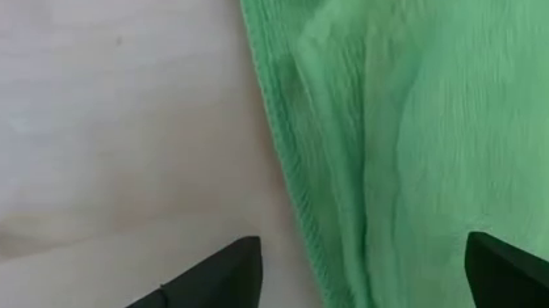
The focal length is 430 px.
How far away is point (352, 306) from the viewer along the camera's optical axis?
10.1 cm

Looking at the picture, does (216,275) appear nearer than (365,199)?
Yes

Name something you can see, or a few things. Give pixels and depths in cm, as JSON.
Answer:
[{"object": "green towel", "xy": [497, 97], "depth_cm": 10.6}]

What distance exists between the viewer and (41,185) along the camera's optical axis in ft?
0.307

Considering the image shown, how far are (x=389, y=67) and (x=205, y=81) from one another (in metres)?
0.043

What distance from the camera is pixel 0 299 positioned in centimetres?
8.7

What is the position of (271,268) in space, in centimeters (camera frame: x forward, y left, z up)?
(9.9, 0.1, -2.7)

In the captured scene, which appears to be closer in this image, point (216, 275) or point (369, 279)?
point (216, 275)

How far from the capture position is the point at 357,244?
0.327ft

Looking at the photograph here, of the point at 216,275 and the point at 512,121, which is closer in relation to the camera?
the point at 216,275

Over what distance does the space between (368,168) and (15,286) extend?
0.253 ft

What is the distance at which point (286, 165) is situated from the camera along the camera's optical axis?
97 millimetres

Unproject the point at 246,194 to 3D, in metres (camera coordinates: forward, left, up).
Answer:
(0.099, 0.006, -0.009)

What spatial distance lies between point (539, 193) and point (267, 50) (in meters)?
0.083

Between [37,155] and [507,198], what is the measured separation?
0.113 m

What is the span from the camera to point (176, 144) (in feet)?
0.321

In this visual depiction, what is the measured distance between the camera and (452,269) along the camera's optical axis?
0.346 feet

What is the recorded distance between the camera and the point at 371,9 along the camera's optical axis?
0.100 metres
